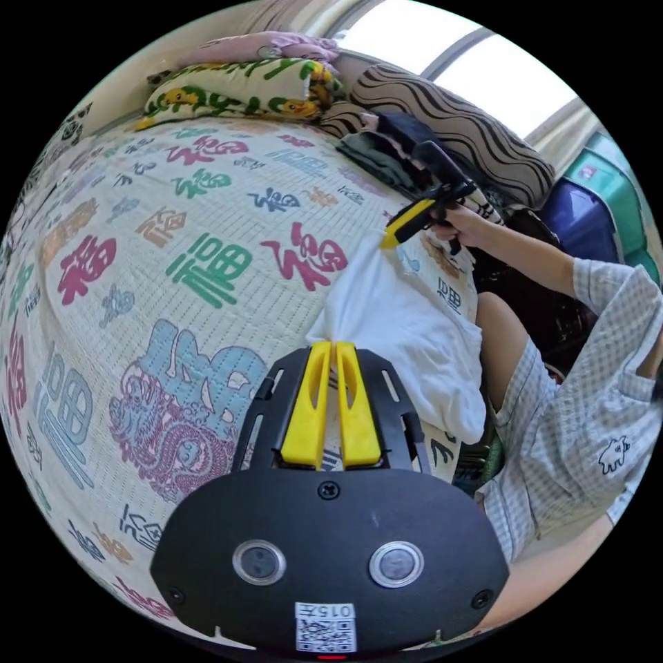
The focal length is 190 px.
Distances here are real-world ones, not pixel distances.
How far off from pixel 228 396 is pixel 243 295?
0.338 feet

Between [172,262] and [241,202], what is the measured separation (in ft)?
0.453

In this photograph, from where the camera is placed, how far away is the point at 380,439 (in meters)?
0.065

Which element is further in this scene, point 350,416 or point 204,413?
point 204,413

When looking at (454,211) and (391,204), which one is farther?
(391,204)

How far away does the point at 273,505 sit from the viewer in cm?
4.0

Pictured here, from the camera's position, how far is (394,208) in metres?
0.408

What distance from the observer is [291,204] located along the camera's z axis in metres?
0.261

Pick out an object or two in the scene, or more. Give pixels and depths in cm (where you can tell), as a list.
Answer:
- white t-shirt [397, 324]: 25.4 cm
- bed [207, 228]: 19.2 cm
- window [483, 69]

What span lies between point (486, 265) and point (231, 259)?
835 millimetres

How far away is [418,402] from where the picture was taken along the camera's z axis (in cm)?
22.3

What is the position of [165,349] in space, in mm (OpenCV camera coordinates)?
(-159, 10, 141)

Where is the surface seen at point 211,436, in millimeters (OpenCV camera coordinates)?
(-107, 85, 136)

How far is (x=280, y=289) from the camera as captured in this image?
0.208 m

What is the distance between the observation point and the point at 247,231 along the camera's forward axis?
0.700ft

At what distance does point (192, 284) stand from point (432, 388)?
1.034 feet

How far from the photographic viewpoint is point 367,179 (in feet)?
1.396

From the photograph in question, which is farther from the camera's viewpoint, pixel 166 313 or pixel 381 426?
pixel 166 313
